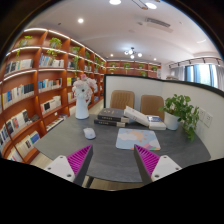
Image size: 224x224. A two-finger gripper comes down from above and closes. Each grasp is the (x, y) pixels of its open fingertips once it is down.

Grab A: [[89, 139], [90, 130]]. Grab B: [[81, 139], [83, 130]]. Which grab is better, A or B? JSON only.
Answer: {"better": "A", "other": "slips"}

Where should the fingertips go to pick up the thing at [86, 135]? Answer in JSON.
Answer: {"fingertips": [[83, 135], [96, 134]]}

